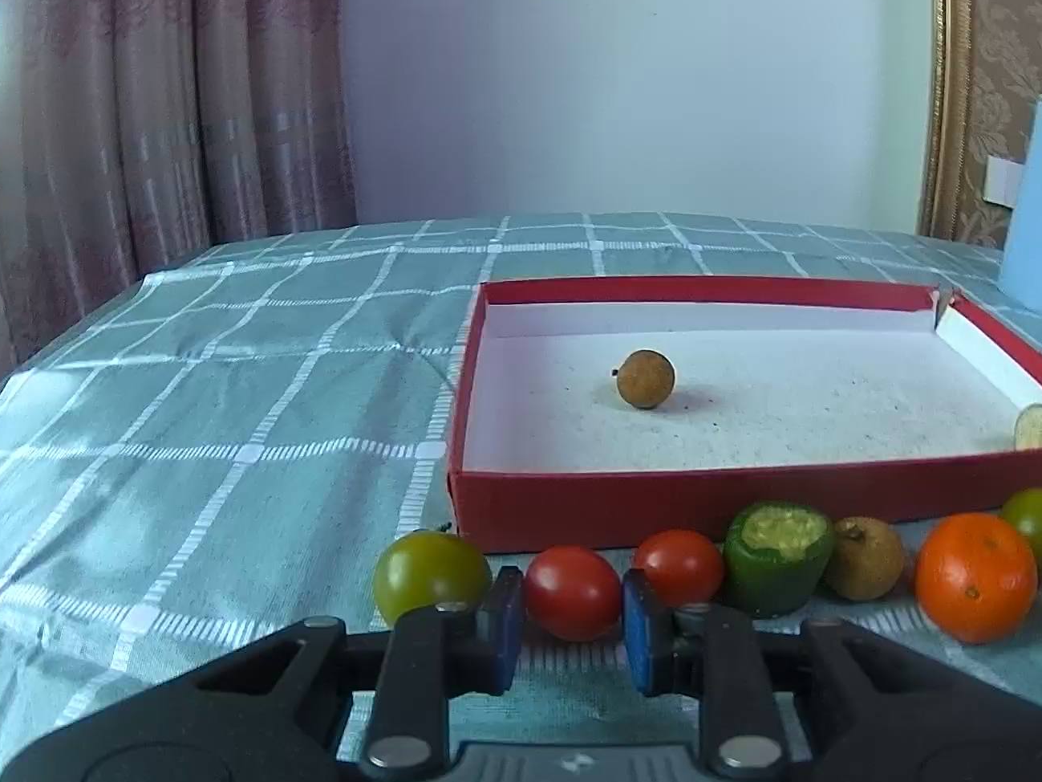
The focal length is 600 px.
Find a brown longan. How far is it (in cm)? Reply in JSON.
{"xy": [646, 379], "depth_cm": 26.4}
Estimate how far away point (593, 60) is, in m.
1.018
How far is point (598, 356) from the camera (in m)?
0.325
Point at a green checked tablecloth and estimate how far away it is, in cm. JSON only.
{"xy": [216, 425], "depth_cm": 26.7}
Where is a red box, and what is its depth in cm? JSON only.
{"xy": [754, 490], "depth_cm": 18.5}
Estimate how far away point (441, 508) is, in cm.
22.0
